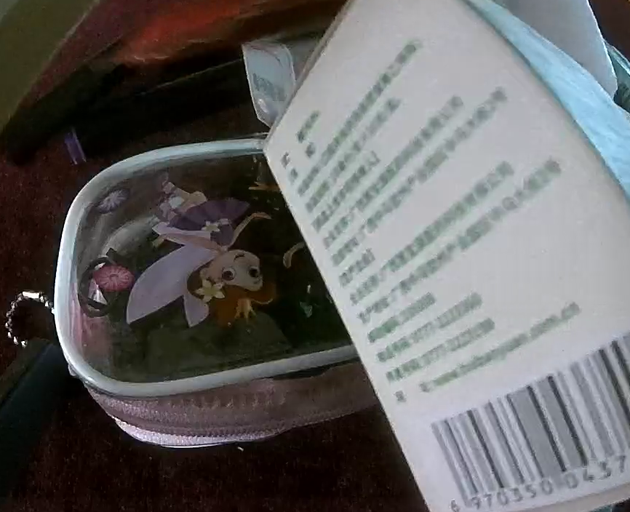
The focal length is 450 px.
Give a pixel on the cartoon fairy, and its distance along the optical axis in millimetres. Write absent for anything that's not in the picture.
(179, 292), 93 millimetres

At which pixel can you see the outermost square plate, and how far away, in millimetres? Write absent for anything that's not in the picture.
absent

